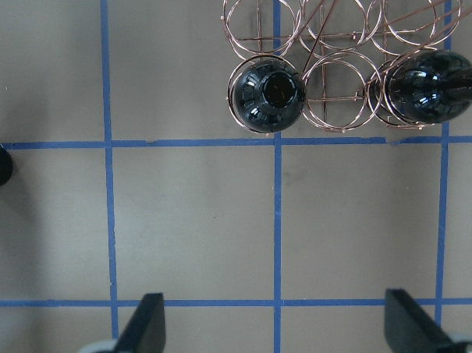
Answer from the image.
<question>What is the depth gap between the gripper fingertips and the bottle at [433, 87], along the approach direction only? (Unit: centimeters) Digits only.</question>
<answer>18.3</answer>
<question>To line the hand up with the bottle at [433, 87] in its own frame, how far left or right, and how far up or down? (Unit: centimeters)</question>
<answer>16.1 right, 11.5 up</answer>
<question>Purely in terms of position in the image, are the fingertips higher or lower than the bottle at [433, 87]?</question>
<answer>lower</answer>
